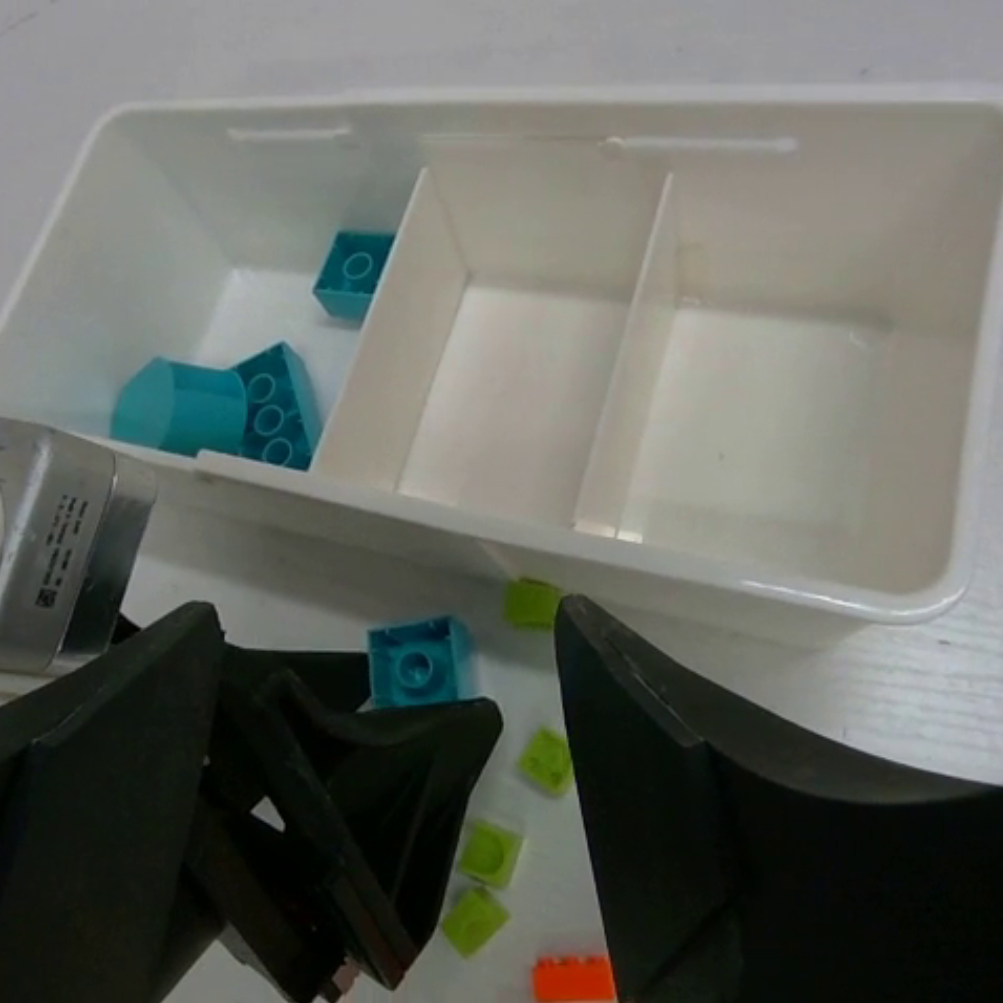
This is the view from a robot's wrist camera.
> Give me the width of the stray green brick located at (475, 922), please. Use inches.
Best guess: 0.8 in.
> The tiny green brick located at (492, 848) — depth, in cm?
26.4 cm.
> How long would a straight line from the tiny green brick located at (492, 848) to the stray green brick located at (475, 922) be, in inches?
Roughly 0.9 in.
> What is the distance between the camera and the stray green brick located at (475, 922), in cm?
It's 25.8 cm away.
